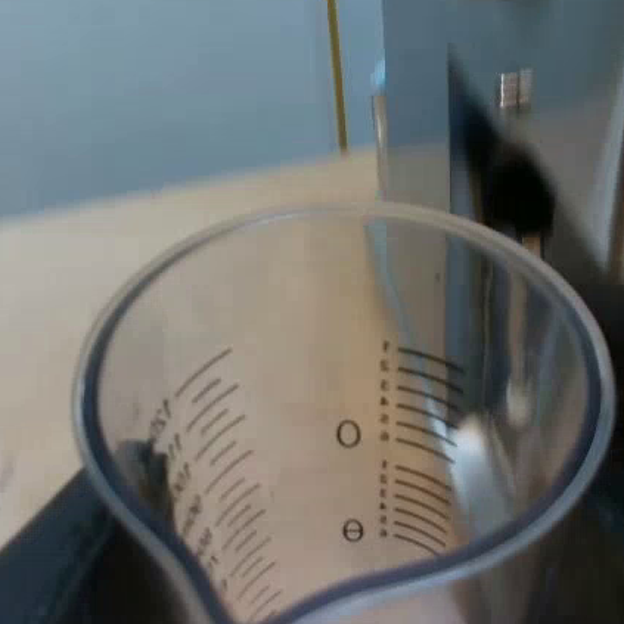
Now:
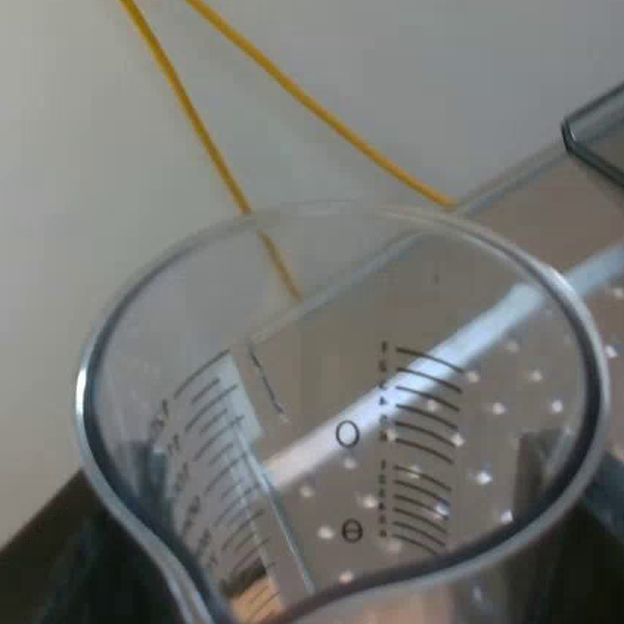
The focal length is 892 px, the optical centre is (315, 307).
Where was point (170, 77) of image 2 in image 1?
out of view
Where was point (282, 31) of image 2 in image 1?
out of view
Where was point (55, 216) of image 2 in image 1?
out of view
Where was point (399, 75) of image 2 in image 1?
out of view
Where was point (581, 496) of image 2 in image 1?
on the gripper
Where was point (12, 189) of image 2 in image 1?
out of view
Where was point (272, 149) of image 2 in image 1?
out of view
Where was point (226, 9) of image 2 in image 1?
out of view
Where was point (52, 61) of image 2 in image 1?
out of view
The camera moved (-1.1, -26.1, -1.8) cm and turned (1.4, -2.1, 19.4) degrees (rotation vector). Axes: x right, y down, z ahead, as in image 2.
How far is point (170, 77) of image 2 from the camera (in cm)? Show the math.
In image 1: out of view, so can't triangulate
Depth ≈ 89.2 cm
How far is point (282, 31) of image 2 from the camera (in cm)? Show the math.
In image 1: out of view, so can't triangulate
Depth ≈ 91.8 cm
